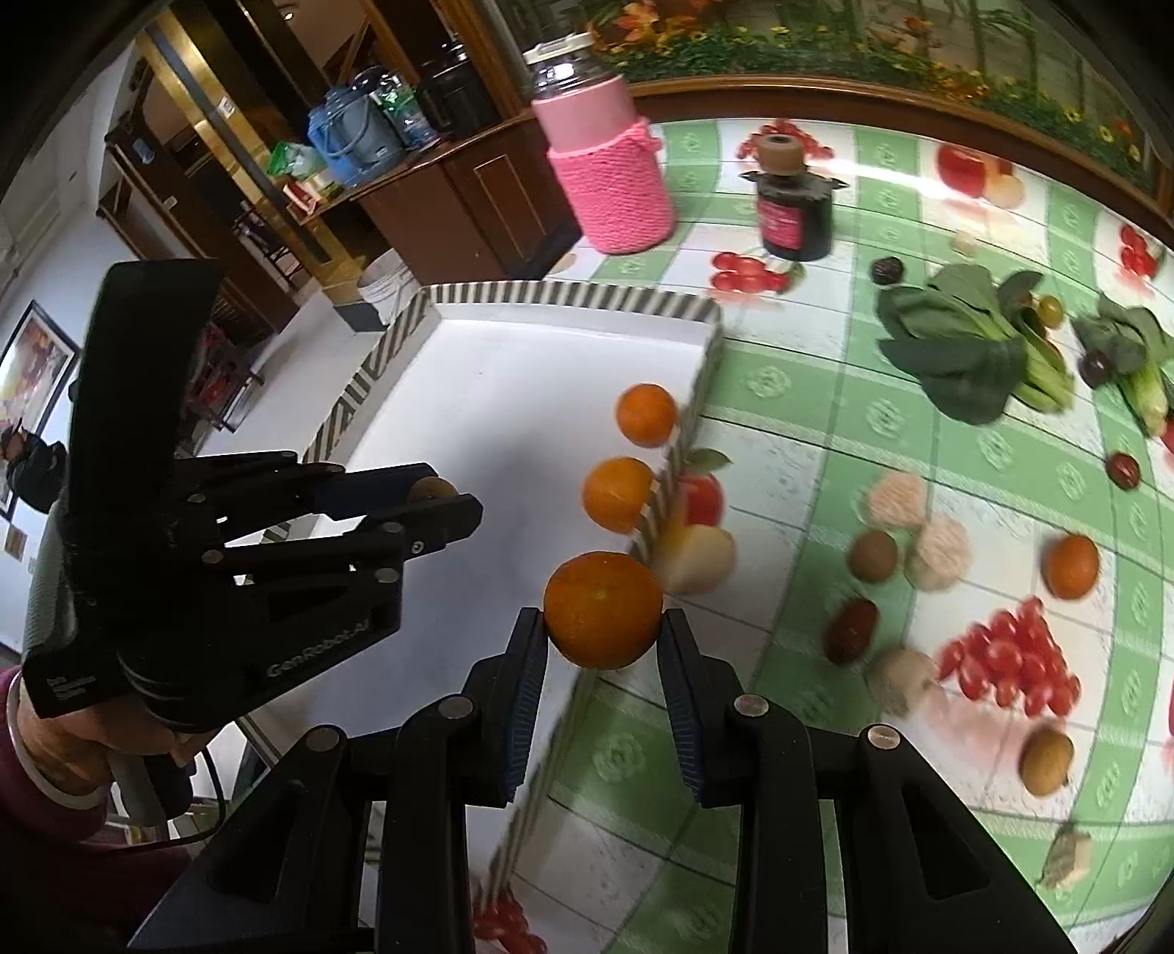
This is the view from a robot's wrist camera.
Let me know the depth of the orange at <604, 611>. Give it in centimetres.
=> 10.8 centimetres.
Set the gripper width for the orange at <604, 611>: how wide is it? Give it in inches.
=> About 1.2 inches.
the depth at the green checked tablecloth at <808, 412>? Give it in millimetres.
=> It's about 213 millimetres away.
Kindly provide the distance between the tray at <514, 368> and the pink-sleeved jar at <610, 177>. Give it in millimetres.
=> Close to 156 millimetres.
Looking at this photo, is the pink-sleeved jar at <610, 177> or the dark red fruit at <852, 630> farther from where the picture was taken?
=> I think the pink-sleeved jar.
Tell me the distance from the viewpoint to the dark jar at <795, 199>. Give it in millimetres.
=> About 225 millimetres from the camera.
